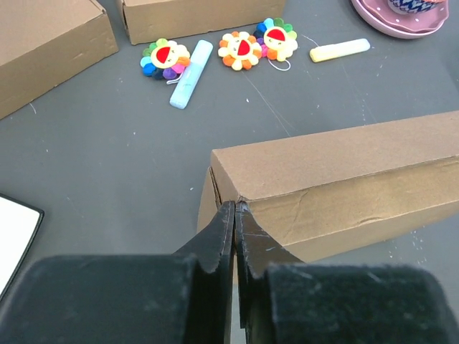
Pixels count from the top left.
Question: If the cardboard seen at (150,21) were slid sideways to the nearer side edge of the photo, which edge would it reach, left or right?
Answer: left

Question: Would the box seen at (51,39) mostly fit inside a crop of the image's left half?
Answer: yes

